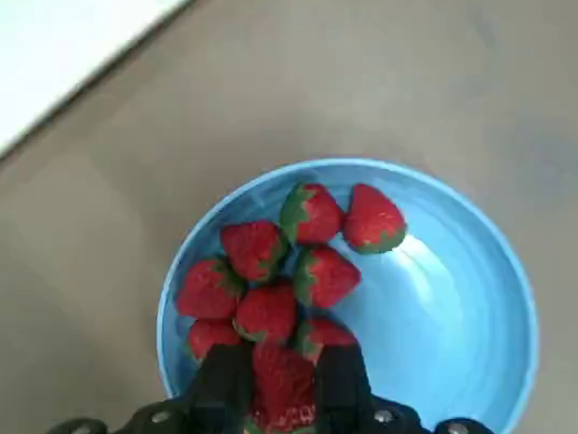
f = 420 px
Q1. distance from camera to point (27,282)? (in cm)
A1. approx. 25 cm

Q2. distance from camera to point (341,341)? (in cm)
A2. approx. 21 cm

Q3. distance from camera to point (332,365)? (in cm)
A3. approx. 12 cm

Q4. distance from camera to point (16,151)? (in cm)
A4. approx. 24 cm

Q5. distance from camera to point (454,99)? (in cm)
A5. approx. 22 cm

